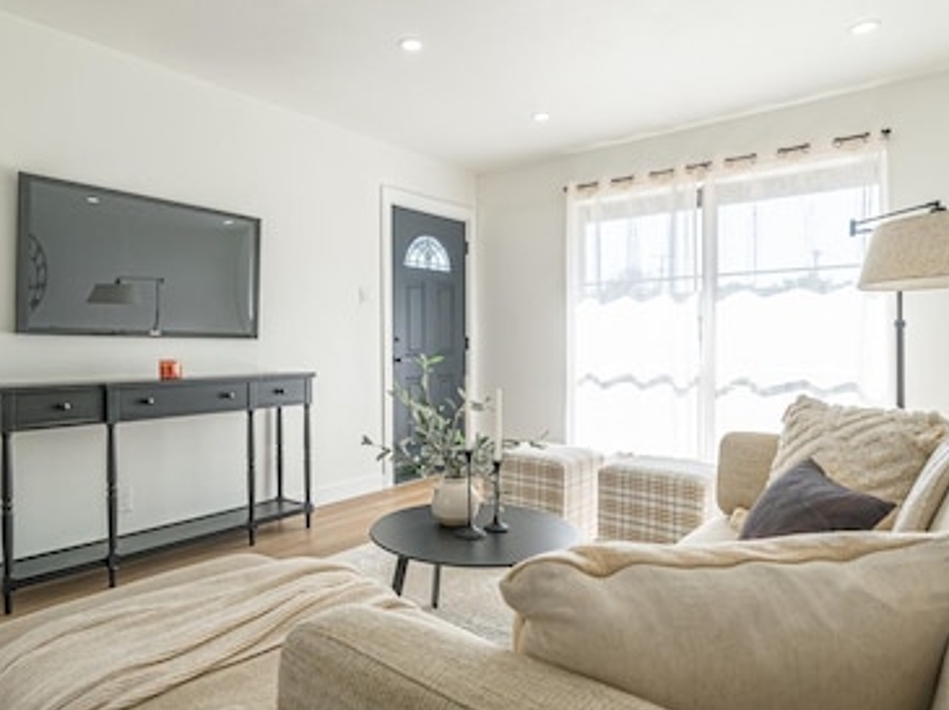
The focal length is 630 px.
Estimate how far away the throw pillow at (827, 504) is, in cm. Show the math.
Edge pixels: (745, 517), (896, 505)
True span ≈ 34.2 cm
Span in the image = sqrt((896 - 745)^2 + (517 - 505)^2) = 151 px
Distance from the camera = focal length * true span / span in the image = 630 * 34.2 / 151 = 142.7 cm
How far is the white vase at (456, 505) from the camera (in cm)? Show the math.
Edge pixels: (430, 501), (482, 501)
True span ≈ 18.7 cm
Span in the image = 482 - 430 = 52 px
Distance from the camera = focal length * true span / span in the image = 630 * 18.7 / 52 = 226.6 cm
